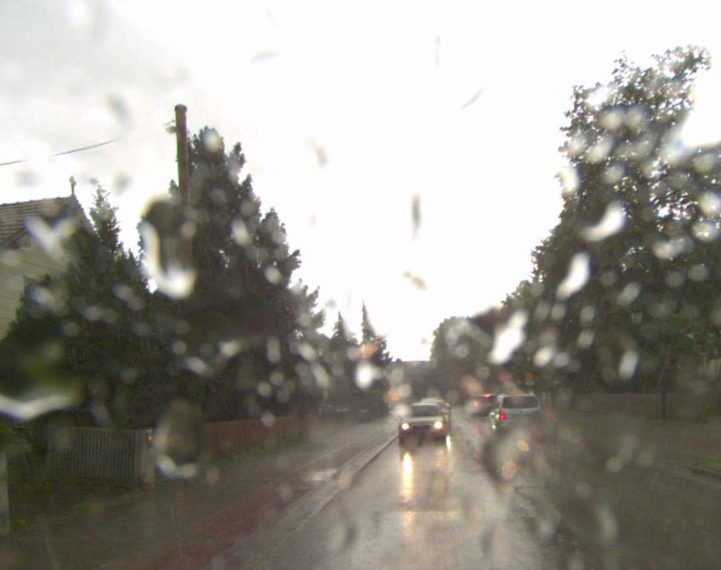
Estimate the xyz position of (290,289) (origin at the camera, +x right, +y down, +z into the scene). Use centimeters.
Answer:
(-249, 28, 2205)

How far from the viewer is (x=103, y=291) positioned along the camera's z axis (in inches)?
444

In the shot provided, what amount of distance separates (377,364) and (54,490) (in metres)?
51.4

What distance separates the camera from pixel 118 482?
1044cm

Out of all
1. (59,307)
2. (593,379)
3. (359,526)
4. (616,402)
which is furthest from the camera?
(593,379)

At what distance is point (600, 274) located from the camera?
25982mm

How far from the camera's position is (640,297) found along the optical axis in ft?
84.9

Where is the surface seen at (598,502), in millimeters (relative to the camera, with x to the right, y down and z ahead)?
(3684, 3301, 8448)

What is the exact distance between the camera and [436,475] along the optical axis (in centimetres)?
1215

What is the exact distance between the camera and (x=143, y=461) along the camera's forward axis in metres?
10.3

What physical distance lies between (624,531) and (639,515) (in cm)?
94

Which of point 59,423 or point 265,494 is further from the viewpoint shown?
point 59,423

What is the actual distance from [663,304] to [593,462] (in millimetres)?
14575

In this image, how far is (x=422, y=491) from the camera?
1007 cm

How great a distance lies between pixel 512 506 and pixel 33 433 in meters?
9.91

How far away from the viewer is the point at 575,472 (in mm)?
11618

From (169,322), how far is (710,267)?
70.9 feet

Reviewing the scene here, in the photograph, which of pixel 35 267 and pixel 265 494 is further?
pixel 35 267

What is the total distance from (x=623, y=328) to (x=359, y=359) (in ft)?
92.7

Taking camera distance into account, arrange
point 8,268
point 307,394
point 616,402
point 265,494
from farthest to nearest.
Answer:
point 616,402, point 307,394, point 8,268, point 265,494

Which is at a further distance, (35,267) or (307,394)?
(307,394)

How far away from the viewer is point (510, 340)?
50.1 metres

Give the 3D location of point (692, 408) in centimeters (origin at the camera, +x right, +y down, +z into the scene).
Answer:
(1103, 405, 1869)
